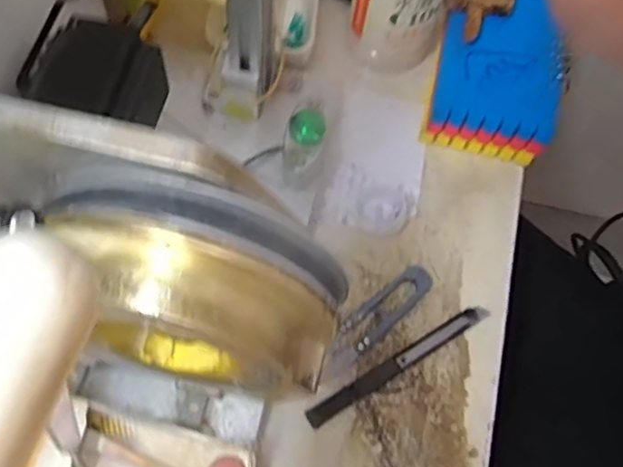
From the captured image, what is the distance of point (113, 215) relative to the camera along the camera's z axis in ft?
0.57

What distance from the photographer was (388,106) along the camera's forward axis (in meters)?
0.45

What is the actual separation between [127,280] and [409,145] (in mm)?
295

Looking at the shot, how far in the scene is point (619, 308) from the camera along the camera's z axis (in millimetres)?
538

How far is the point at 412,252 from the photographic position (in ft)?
1.31

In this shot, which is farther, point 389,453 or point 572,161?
point 572,161

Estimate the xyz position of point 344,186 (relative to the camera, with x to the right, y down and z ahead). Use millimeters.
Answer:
(21, -31, 411)

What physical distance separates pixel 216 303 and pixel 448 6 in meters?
0.34

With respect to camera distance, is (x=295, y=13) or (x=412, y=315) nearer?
(x=412, y=315)

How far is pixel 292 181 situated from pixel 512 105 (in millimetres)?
153

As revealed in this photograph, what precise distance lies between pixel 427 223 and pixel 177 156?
257 mm

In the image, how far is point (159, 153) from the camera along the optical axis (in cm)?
18.0

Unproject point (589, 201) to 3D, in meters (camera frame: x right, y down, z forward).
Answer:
(0.445, -0.050, 1.017)

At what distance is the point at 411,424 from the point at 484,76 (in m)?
0.23

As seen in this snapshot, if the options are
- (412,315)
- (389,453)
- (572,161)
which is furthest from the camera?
(572,161)

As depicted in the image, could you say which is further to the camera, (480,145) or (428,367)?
(480,145)

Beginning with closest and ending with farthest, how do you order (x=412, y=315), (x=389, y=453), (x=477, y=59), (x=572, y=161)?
(x=389, y=453)
(x=412, y=315)
(x=477, y=59)
(x=572, y=161)

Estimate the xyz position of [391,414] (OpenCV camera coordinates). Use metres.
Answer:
(0.047, 0.108, 0.355)

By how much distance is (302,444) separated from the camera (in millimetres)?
341

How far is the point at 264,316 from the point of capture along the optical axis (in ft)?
0.63

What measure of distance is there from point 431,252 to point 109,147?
0.868 ft

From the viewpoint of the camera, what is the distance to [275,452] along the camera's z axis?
0.34m

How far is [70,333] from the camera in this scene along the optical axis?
9.9cm
